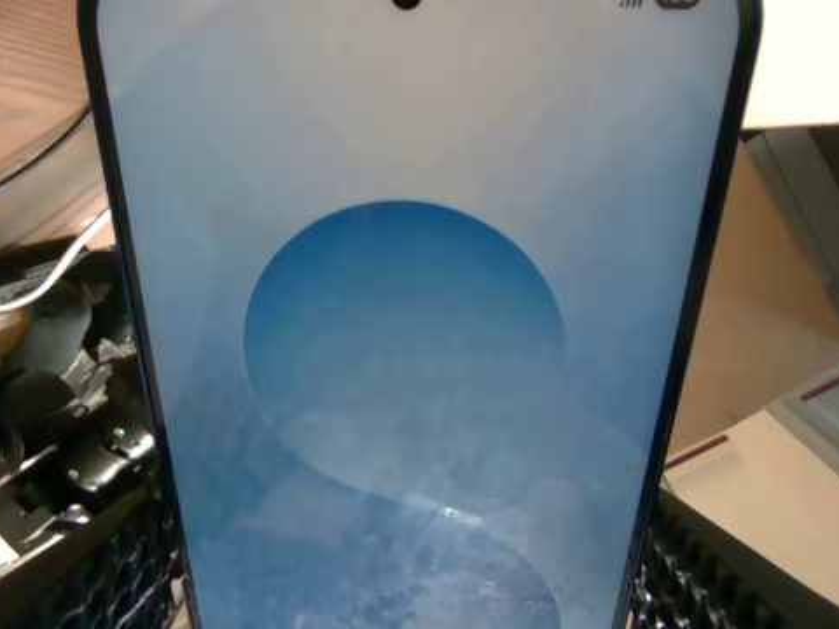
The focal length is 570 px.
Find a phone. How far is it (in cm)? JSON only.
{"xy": [420, 175], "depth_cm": 6.8}
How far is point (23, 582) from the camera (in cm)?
6.1
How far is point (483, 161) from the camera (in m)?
0.067
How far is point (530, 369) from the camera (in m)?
0.076
